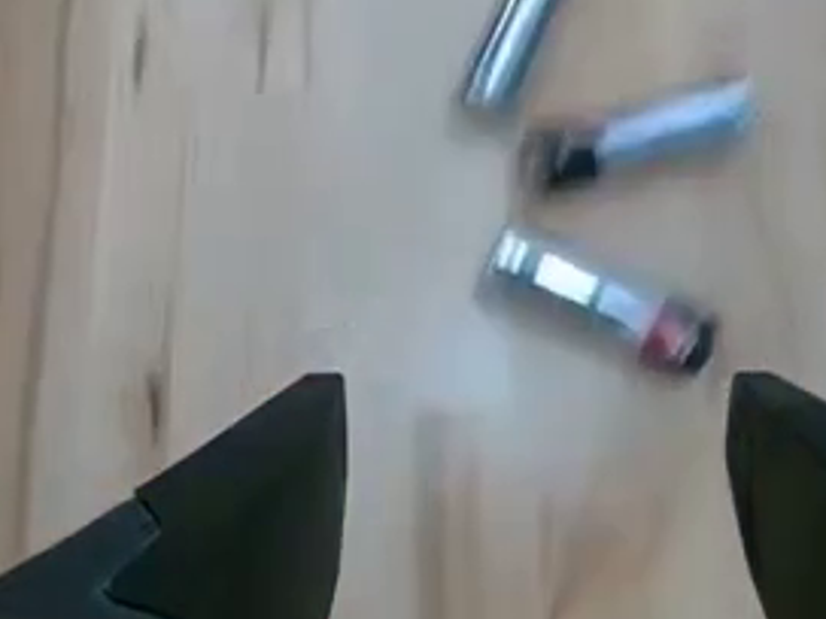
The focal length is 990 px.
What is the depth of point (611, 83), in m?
0.223
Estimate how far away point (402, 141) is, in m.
0.214
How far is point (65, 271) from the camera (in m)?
0.199
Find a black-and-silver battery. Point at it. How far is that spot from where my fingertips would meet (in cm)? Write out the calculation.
Where the fingertips would meet: at (540, 417), depth ≈ 10.9 cm
Black-and-silver battery: at (539, 271), depth ≈ 20.0 cm
Ahead = object depth − fingertip depth = 20.0 − 10.9 = 9.1 cm
Right of the fingertips ≈ 0.9 cm
Down from the fingertips ≈ -1.4 cm
Straight-line distance = √(ahead² + right² + down²) = √(9.1² + 0.9² + (-1.4)²) = 9.3 cm
